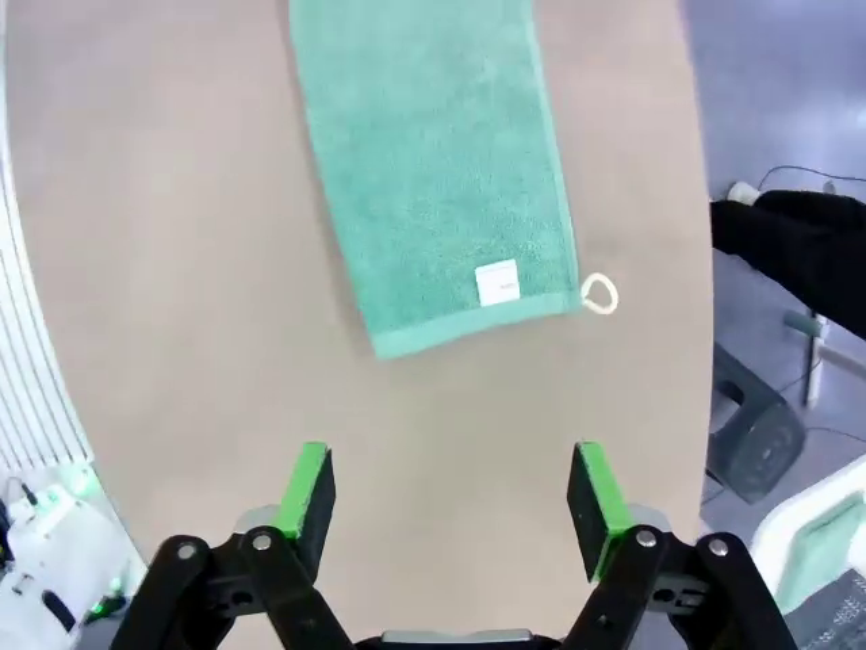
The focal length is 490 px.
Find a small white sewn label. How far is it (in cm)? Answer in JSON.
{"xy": [497, 280], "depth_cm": 37.3}
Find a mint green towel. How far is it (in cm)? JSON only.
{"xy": [430, 122], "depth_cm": 33.3}
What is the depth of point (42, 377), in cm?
48.7
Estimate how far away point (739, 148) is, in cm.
125.3
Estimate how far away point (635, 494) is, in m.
0.456
